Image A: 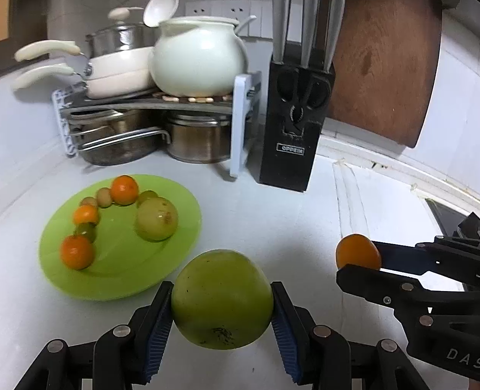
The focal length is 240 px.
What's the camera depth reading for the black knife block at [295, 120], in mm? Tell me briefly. About 326 millimetres.
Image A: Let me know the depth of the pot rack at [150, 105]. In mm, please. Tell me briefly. Close to 328 millimetres.
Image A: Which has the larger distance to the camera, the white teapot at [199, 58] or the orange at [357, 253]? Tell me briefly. The more distant is the white teapot.
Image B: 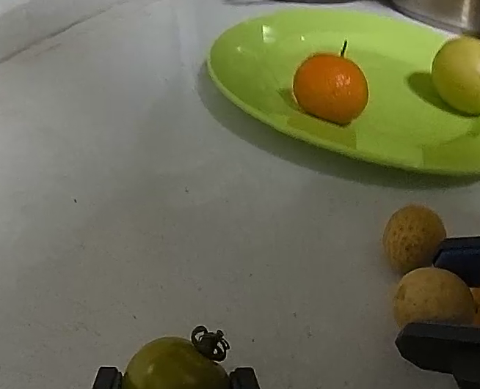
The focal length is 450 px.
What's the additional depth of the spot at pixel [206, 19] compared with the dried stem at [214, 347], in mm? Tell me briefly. 287 millimetres, approximately.
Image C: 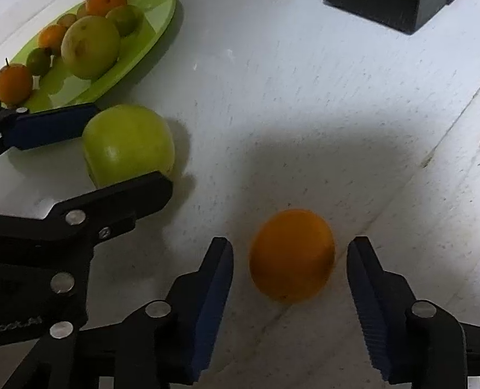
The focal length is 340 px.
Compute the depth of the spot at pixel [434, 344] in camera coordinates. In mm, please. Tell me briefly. The camera is 60 millimetres from the spot at pixel [434, 344].
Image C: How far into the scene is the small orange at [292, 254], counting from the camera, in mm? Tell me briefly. It's roughly 115 millimetres from the lens.
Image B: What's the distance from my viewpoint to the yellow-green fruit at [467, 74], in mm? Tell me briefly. About 245 millimetres from the camera.
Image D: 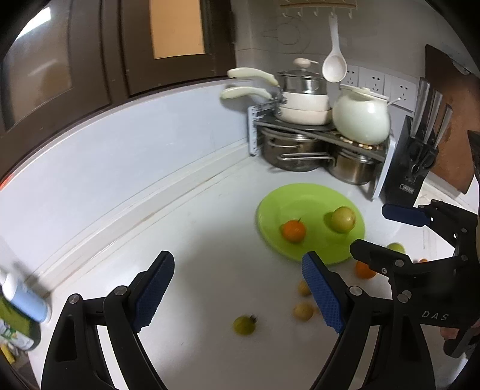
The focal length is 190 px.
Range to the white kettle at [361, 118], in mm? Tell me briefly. 297 millimetres, roughly.
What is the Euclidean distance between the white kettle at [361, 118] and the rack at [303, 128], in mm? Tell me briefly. 150 millimetres
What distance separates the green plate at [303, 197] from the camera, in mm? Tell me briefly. Its depth is about 403 millimetres.
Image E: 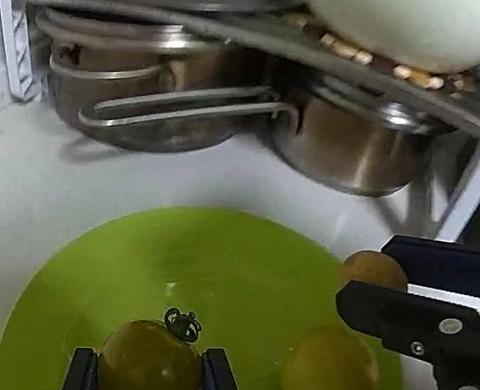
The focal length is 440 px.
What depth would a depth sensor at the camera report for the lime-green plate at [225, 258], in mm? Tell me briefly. 277 millimetres or so.
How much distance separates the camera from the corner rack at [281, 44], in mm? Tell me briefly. About 267 millimetres.
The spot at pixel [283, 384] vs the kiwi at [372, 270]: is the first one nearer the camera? No.
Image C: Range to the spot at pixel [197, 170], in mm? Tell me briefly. 177 millimetres, roughly.
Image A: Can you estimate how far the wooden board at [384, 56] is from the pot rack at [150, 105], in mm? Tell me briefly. Roughly 442 millimetres in a straight line.
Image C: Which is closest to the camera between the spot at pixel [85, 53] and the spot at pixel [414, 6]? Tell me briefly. The spot at pixel [414, 6] sits closer.
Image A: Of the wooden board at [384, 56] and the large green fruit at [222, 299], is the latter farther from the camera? No.
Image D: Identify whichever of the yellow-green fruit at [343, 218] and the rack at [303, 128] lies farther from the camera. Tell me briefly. The rack is further.
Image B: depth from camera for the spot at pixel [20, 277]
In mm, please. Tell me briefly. That's 169 millimetres.
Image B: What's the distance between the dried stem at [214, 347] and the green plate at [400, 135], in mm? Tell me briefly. ~181 millimetres
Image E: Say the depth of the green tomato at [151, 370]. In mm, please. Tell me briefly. Roughly 100 millimetres.
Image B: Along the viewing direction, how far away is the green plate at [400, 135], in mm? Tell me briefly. Approximately 244 millimetres.
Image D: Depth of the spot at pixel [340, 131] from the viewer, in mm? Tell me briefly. Its depth is about 366 millimetres.
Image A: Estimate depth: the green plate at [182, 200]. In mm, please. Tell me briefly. Somewhere near 311 millimetres.
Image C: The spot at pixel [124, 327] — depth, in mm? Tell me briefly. The depth is 73 millimetres.
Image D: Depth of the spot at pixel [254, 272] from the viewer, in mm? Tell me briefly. I'd estimate 280 millimetres.
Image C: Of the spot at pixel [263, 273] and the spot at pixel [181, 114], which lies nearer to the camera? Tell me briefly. The spot at pixel [263, 273], it seems.
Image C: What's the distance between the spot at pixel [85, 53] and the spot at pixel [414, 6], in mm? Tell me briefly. Approximately 226 millimetres.
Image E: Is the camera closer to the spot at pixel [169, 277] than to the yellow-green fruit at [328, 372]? No.
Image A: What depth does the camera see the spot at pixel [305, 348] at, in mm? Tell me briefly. Around 66 millimetres.
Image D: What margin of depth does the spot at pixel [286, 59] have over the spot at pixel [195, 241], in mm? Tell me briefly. Roughly 85 millimetres.
